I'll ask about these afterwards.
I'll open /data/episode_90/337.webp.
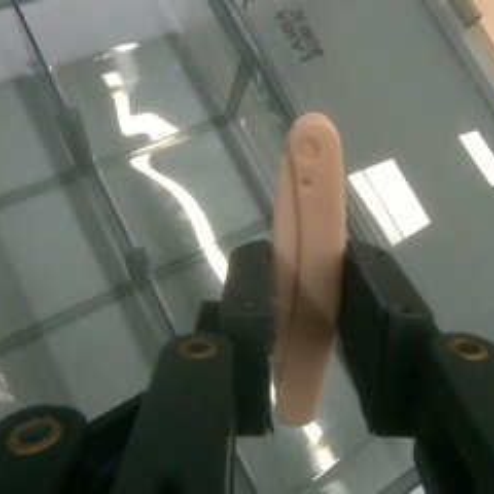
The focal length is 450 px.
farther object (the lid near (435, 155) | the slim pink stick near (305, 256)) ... the lid
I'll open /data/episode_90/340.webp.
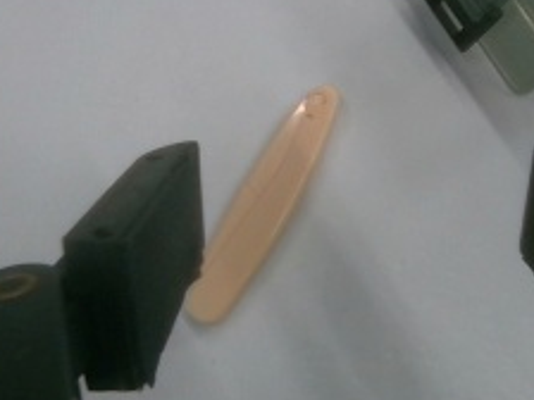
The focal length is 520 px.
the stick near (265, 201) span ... 85 millimeters
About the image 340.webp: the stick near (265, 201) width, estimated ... 18 millimeters
